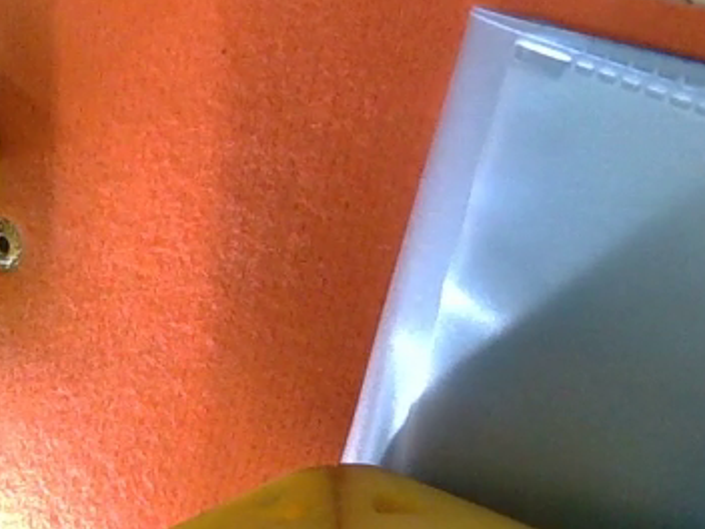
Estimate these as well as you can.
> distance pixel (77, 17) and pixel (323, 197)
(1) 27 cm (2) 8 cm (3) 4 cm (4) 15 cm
3
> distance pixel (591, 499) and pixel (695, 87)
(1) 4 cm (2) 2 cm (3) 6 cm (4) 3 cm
1
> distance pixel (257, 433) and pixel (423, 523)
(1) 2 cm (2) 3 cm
2
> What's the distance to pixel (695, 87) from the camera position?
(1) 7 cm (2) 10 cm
1
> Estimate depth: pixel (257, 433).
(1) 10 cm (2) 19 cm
1
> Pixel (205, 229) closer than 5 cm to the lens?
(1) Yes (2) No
2
